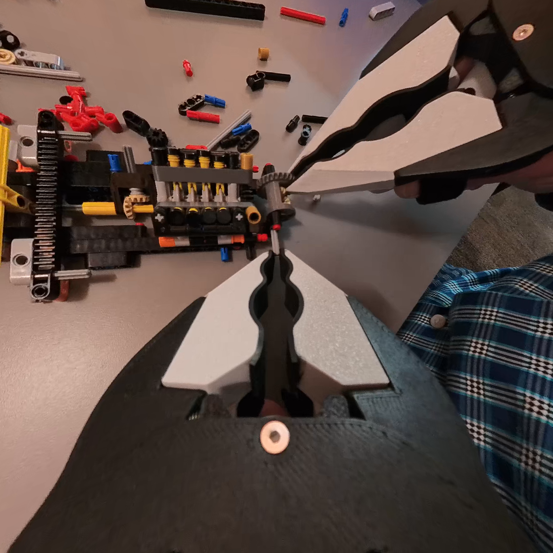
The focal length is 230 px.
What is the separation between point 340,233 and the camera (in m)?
0.179

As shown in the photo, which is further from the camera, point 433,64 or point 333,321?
point 433,64

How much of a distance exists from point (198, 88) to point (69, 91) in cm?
8.5

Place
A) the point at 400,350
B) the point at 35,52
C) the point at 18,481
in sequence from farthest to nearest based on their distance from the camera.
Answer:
the point at 35,52, the point at 18,481, the point at 400,350

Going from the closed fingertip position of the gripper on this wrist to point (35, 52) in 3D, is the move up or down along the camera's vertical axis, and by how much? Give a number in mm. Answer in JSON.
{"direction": "up", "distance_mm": 138}

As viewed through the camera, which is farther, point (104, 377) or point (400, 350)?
point (104, 377)

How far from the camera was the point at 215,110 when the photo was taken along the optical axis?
182mm

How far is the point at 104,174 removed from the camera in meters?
0.136

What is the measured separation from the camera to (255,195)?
0.168m

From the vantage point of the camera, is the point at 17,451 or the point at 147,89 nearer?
the point at 17,451

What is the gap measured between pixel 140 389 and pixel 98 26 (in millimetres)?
268

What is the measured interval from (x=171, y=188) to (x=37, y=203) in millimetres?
65

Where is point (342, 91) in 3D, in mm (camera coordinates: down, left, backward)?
(-177, -62, -221)

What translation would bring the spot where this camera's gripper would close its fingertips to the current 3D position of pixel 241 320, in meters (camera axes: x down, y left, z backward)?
(0.031, 0.013, 0.068)

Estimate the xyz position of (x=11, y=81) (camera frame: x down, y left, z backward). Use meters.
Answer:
(-0.126, 0.172, -0.150)

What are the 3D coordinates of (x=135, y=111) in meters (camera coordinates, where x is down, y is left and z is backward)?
(-0.117, 0.100, -0.166)

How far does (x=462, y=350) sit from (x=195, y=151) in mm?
186

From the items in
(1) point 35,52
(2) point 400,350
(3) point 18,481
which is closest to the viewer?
(2) point 400,350

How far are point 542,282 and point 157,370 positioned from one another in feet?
0.665

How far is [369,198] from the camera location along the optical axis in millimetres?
195

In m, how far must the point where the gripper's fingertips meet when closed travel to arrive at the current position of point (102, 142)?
0.137

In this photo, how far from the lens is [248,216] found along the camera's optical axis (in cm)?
13.4

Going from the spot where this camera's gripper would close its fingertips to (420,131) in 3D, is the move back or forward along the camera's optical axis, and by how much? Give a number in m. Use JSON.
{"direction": "back", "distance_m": 0.043}

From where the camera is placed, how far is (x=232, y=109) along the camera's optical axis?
0.186 m

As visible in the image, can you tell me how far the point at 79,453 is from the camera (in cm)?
5.0

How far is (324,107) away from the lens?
21.1 cm

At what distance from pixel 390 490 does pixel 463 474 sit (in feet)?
0.060
